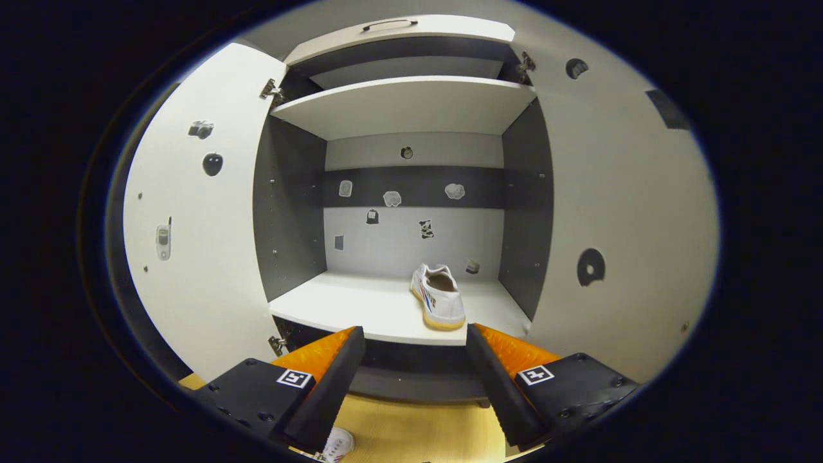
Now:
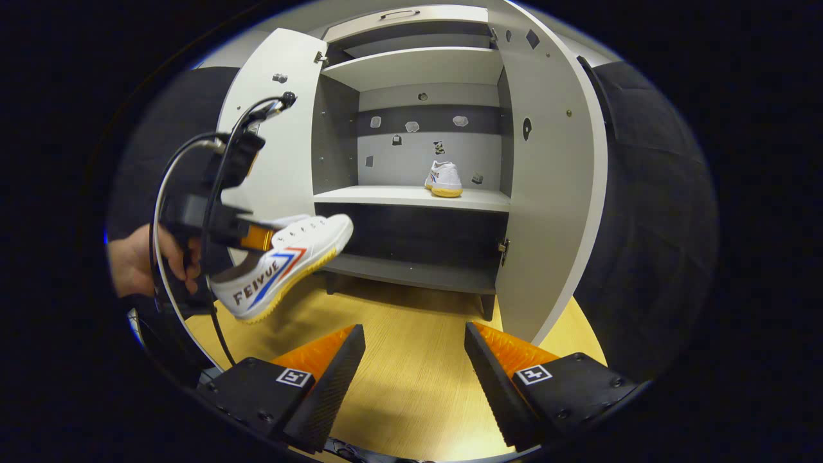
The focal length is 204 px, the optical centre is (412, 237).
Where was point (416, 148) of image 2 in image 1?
[398, 229]
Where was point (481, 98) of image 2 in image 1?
[481, 156]
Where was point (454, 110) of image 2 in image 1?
[448, 174]
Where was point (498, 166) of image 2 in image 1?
[498, 250]
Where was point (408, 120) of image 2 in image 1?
[387, 189]
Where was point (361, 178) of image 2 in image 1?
[329, 264]
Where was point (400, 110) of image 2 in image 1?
[377, 173]
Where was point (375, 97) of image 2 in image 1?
[347, 150]
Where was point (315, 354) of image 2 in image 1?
on the gripper
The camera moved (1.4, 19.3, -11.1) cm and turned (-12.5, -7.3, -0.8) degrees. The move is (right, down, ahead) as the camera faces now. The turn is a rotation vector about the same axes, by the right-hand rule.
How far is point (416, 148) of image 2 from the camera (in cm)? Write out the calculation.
Same point in image 1: (398, 229)
Lens distortion: too large to triangulate
Depth by eye ≈ 61.7 cm
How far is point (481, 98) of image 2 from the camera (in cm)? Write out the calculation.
Same point in image 1: (481, 156)
Lens distortion: too large to triangulate
Depth by eye ≈ 48.9 cm
